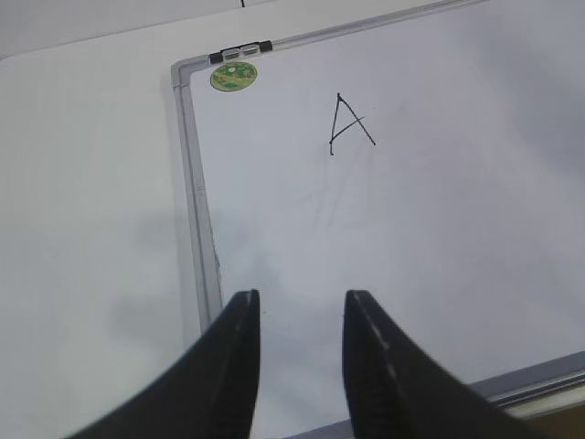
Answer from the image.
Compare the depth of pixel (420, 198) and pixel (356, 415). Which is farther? pixel (420, 198)
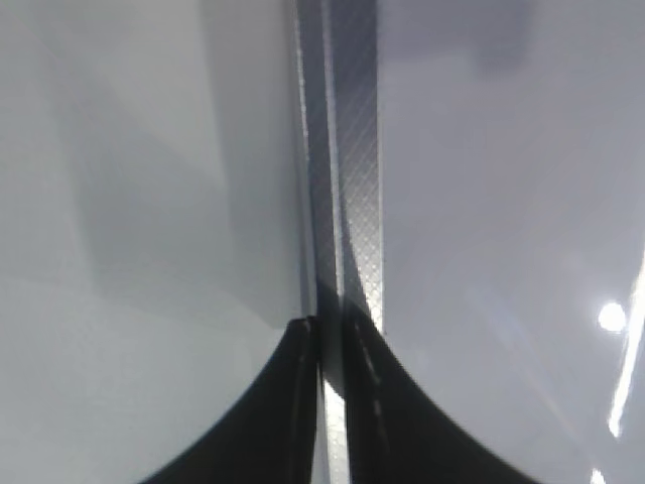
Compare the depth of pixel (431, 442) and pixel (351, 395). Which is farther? pixel (351, 395)
